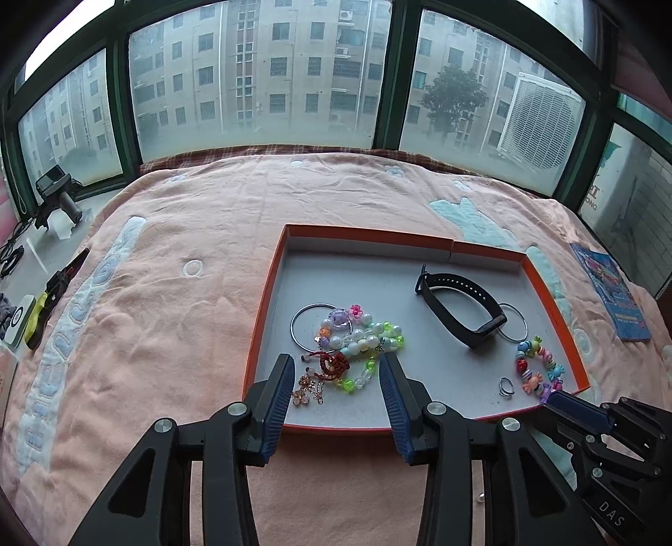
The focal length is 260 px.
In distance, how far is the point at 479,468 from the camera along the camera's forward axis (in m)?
0.134

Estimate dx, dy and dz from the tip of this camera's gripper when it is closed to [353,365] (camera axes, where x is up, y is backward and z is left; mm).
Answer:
(-20, -57, -12)

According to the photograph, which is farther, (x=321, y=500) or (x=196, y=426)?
(x=321, y=500)

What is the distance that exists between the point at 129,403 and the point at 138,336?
6.5 centimetres

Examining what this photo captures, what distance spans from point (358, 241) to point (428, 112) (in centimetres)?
41.0

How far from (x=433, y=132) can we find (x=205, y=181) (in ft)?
1.573

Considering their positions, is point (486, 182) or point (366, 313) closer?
point (366, 313)

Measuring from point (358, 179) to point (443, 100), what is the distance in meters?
0.295

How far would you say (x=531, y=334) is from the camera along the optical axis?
0.710ft

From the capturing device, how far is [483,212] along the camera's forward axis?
1.287ft

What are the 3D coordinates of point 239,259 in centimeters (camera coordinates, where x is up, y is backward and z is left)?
(3.4, -25.7, 10.3)

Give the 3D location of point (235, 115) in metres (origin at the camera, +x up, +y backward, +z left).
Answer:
(0.371, -0.420, 0.212)

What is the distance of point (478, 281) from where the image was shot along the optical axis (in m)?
0.263

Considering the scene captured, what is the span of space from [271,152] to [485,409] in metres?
0.546

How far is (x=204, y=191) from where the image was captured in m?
0.357

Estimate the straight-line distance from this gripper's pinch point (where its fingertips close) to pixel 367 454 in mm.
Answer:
75

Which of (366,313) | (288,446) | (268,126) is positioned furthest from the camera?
(268,126)

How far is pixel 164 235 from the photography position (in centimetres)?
27.8

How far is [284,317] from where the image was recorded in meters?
0.211

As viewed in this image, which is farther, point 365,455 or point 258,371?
point 258,371

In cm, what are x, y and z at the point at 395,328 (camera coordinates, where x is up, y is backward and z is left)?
(-2.9, -20.3, -4.7)

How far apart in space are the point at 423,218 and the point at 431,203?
0.062 m

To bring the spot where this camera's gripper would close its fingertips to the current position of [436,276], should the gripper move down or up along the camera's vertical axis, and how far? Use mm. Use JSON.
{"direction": "up", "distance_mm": 50}

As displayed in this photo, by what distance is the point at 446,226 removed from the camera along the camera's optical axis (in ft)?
1.119

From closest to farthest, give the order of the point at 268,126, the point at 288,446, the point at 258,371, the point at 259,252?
1. the point at 288,446
2. the point at 258,371
3. the point at 259,252
4. the point at 268,126

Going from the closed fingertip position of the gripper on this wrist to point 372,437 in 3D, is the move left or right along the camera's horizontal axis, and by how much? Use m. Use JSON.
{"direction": "right", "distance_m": 0.024}

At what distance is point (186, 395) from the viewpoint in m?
0.156
